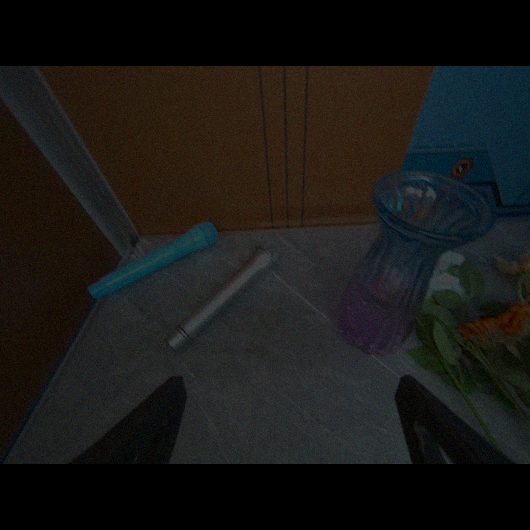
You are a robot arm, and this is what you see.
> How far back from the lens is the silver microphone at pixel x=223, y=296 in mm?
362 millimetres
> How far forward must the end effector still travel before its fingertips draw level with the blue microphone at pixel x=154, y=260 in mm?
312 millimetres
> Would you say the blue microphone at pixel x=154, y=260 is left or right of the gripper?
left
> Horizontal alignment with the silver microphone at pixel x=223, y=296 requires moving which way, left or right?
left
